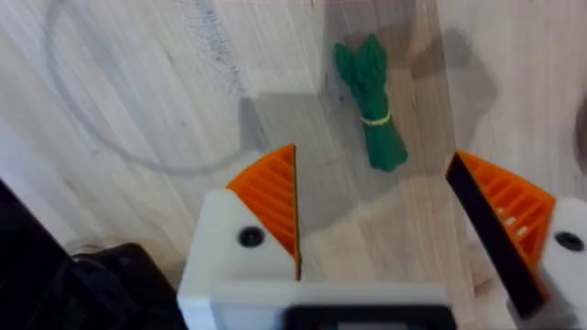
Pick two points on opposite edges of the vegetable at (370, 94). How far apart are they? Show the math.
Physical size ~ 9.5 cm
Endpoints: (357, 47), (393, 169)
Size in pixels = sqrt((393 - 357)**2 + (169 - 47)**2) = 127 px
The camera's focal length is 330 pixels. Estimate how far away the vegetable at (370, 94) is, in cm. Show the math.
Depth = focal length * physical size / size in pixels = 330 * 9.5 / 127 = 24.7 cm
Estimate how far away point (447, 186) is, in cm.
27.7
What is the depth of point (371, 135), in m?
0.250
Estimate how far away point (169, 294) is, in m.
0.315
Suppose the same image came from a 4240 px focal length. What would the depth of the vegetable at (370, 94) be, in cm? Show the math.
Depth = focal length * physical size / size in pixels = 4240 * 9.5 / 127 = 317.2 cm
